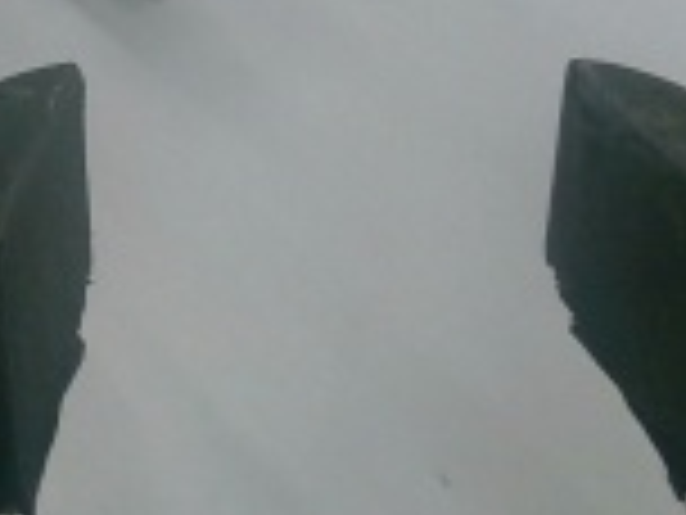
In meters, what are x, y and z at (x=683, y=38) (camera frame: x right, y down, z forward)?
(0.084, -0.055, 0.247)

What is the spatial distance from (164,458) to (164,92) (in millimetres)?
92

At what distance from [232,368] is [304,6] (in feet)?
0.339

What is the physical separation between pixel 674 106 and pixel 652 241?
1.4 cm

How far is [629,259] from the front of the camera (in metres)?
0.092

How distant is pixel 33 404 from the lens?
0.082 meters

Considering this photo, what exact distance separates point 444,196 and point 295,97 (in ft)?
0.144

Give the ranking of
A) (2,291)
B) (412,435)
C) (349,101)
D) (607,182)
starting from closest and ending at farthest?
(2,291), (607,182), (412,435), (349,101)

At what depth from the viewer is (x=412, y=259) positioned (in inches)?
8.24

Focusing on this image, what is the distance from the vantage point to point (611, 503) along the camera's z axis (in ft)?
0.601

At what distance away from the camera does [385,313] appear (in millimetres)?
202

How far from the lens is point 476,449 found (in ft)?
0.616

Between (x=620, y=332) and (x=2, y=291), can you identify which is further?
(x=620, y=332)

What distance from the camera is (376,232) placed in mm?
213

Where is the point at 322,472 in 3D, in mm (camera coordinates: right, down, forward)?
(-4, 38, 184)

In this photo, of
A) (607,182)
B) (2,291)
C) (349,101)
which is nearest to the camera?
(2,291)

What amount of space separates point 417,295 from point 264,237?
0.035 meters

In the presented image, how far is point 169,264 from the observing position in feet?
0.679

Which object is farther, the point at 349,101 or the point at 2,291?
the point at 349,101

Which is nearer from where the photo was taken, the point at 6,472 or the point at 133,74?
the point at 6,472

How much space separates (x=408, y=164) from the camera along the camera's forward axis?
0.732 feet

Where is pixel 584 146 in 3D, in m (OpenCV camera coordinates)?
(0.023, -0.011, 0.097)

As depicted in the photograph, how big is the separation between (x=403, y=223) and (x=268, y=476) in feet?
0.205
